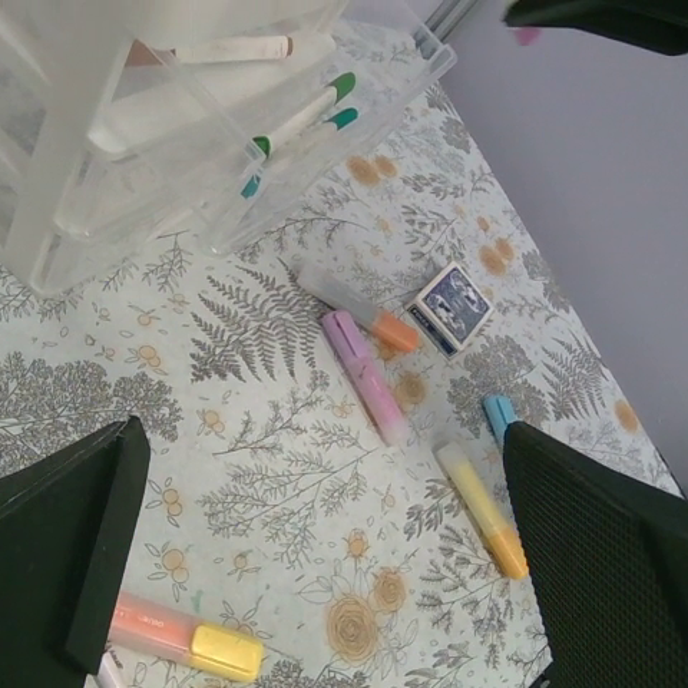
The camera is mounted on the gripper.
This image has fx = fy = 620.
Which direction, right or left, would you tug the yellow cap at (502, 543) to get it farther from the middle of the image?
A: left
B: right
B
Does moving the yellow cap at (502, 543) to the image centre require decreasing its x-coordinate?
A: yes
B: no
A
